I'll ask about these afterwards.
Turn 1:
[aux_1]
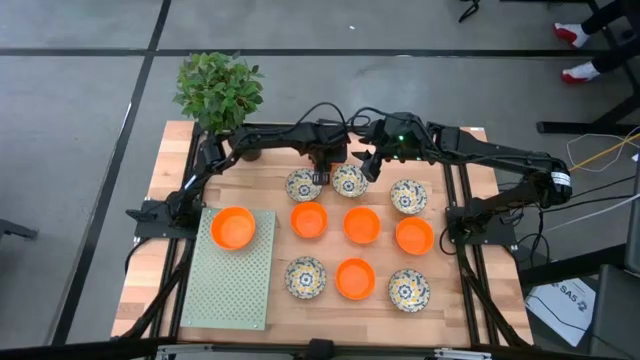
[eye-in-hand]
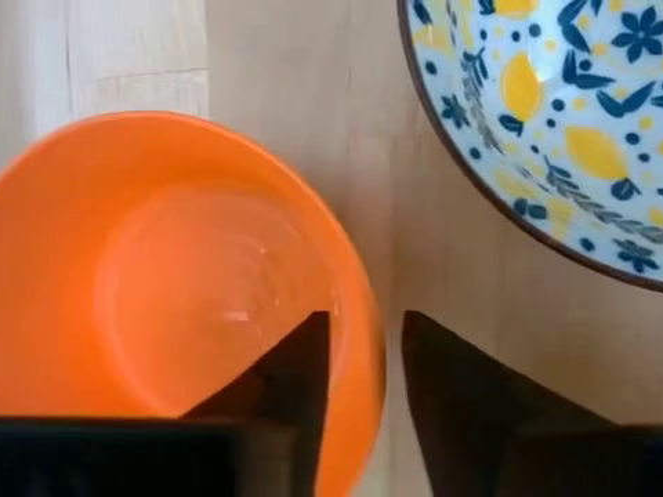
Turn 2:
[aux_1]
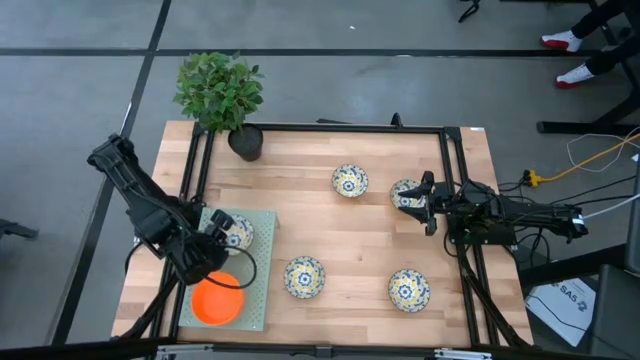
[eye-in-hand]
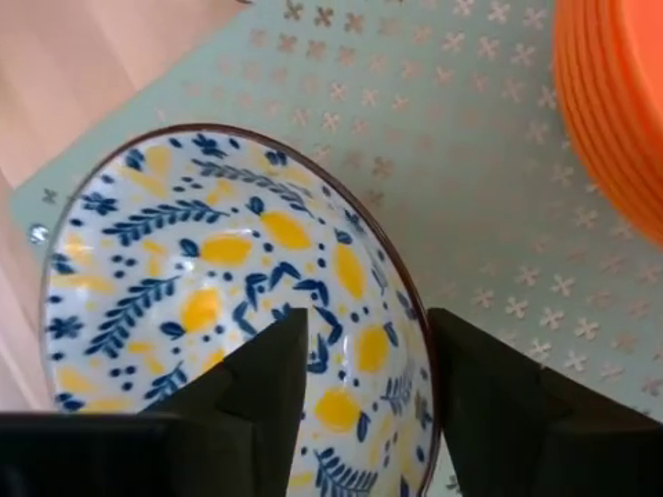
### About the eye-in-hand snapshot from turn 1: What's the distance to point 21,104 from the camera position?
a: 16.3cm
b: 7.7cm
a

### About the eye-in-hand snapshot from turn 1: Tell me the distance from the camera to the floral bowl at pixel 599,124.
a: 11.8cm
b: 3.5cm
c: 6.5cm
a

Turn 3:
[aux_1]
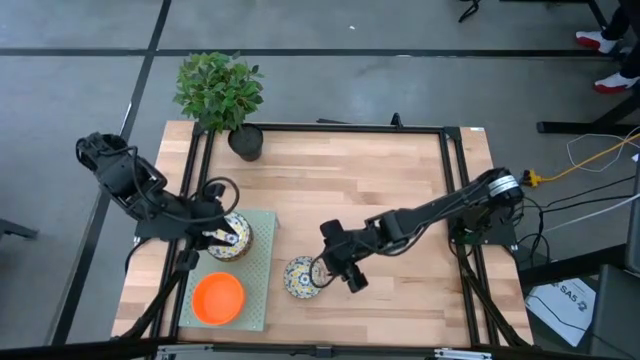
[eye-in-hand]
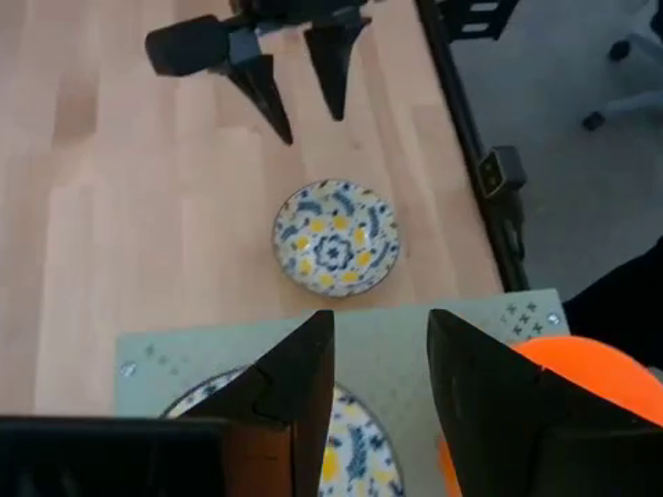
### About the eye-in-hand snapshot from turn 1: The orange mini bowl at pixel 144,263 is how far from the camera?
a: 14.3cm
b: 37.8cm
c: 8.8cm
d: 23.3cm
a

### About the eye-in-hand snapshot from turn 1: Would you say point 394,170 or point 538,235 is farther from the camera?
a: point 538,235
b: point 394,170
b

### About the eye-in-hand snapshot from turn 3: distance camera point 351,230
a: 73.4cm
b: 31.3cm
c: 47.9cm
c

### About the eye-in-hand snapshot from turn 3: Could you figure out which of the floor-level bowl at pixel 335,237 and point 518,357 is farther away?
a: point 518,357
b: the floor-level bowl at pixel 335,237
b

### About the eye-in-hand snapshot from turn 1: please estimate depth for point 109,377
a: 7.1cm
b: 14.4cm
b

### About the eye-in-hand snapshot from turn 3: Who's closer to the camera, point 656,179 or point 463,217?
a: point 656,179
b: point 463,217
b

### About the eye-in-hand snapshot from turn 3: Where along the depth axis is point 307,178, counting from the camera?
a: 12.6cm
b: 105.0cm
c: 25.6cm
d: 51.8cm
d

